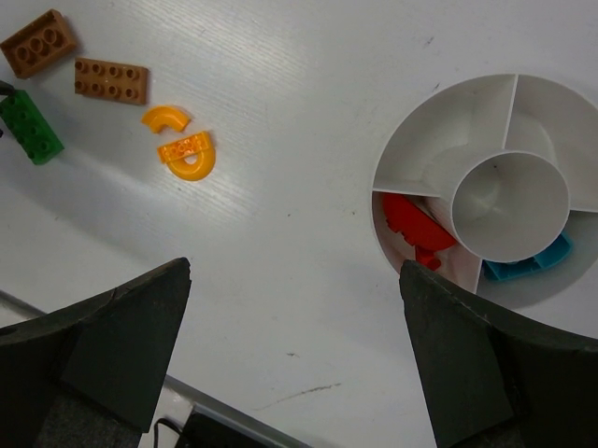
Q1. How far off is the green lego from whoever took this picture in centimeters? Just the number.
A1. 33

Q2. does the gripper need to shift left to line up with the green lego
A2. yes

Q3. You're trying to reach the white divided bowl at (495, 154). Move left or right?
A3. right

Q4. Teleop check — nudging the hand 17 centimetres forward, would it still be short of the white divided bowl?
A4. no

